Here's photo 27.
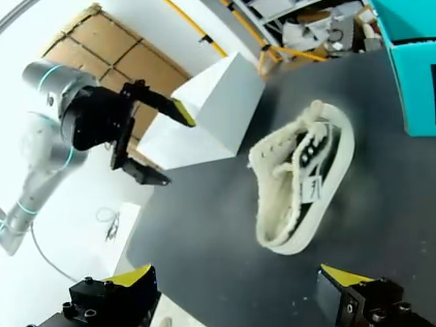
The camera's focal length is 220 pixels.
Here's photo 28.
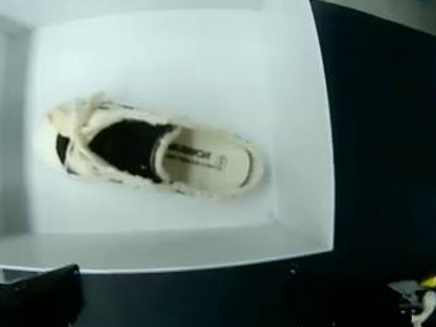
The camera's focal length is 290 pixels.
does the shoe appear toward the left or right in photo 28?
Left
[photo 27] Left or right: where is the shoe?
Right
